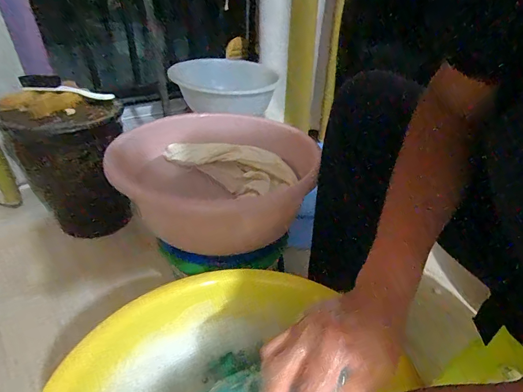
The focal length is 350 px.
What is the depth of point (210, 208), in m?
0.610
